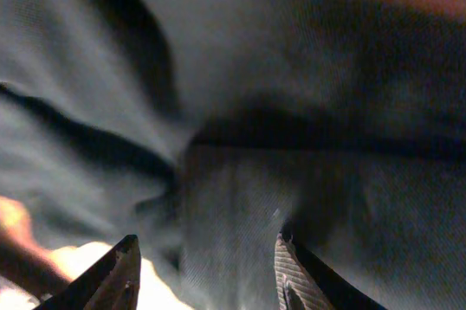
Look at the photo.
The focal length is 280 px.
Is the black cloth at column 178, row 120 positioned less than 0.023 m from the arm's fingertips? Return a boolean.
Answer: false
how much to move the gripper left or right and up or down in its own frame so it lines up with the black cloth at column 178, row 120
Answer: 0.012 m to the left, then 0.034 m up
